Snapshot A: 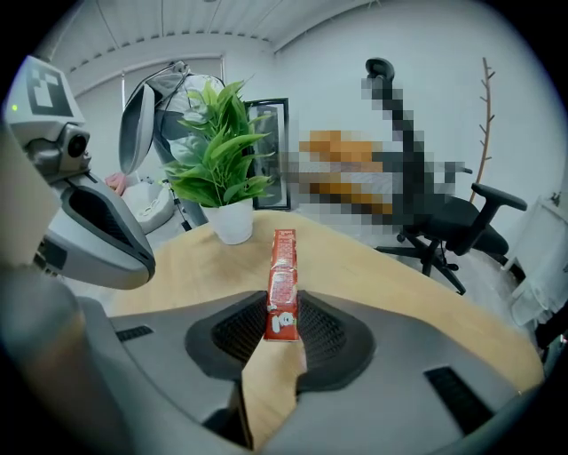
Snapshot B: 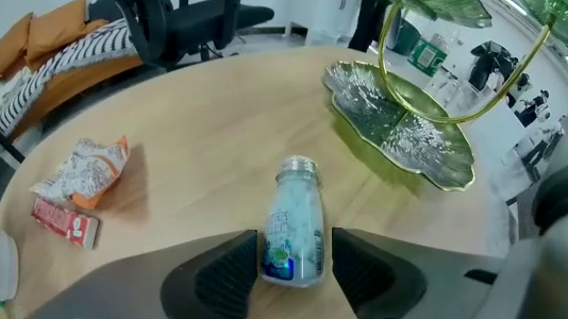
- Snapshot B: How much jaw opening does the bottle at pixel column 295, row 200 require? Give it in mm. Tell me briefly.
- Probably around 37 mm.
